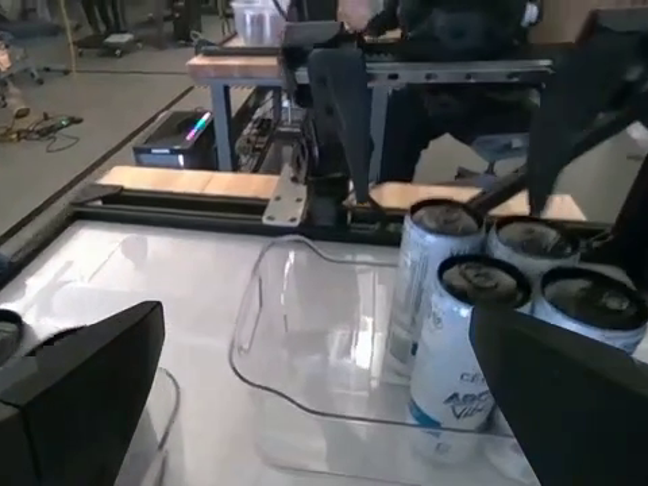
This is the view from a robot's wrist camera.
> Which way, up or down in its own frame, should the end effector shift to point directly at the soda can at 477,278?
down
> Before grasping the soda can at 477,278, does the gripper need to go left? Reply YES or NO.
NO
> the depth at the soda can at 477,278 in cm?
26.2 centimetres
